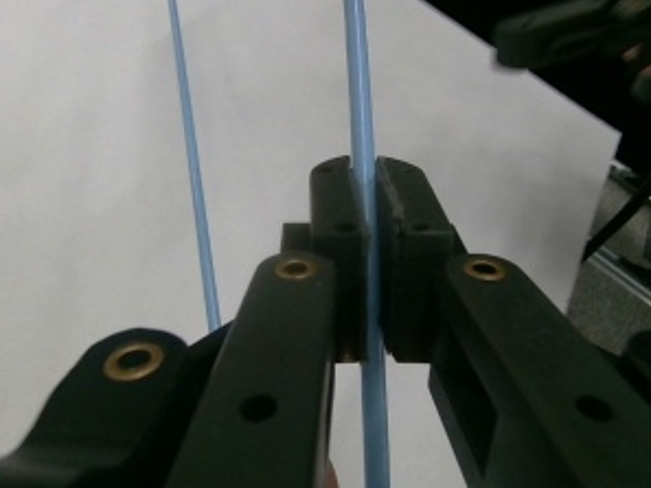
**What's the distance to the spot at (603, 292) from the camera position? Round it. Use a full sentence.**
From the viewpoint of this photo, the spot at (603, 292) is 1.08 m away.

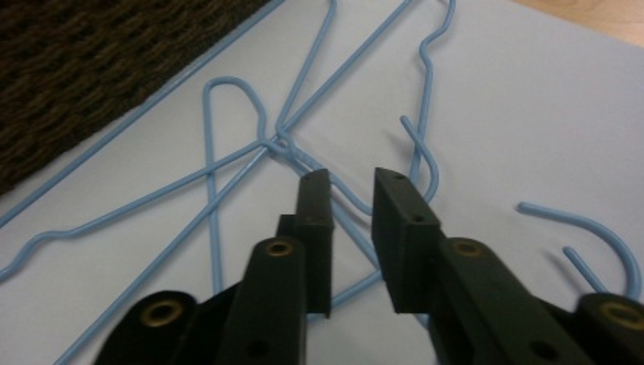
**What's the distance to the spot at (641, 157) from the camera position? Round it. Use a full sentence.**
From the viewpoint of this photo, the spot at (641, 157) is 0.18 m away.

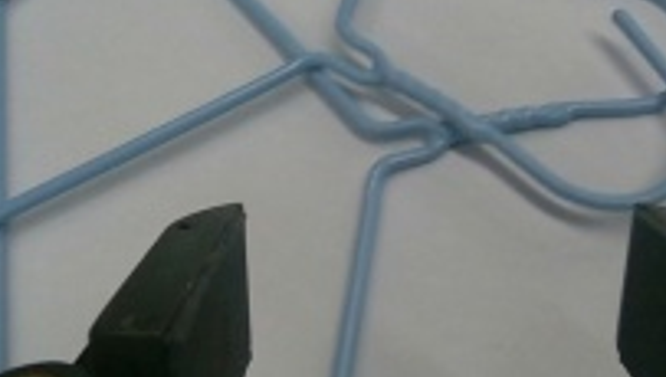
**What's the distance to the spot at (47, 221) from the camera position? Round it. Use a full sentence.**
From the viewpoint of this photo, the spot at (47, 221) is 0.19 m away.

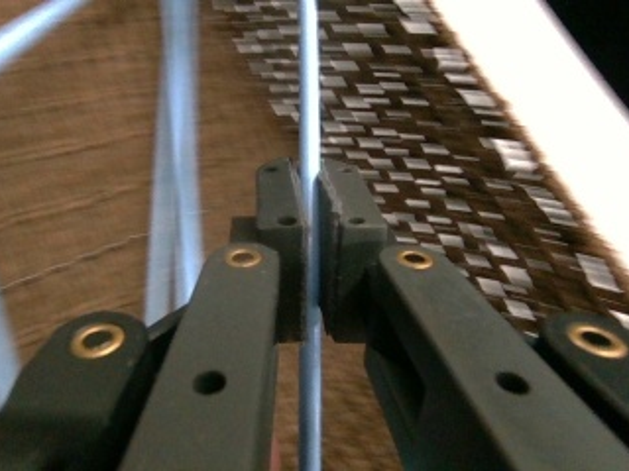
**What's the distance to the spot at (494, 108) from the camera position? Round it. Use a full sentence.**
From the viewpoint of this photo, the spot at (494, 108) is 0.17 m away.

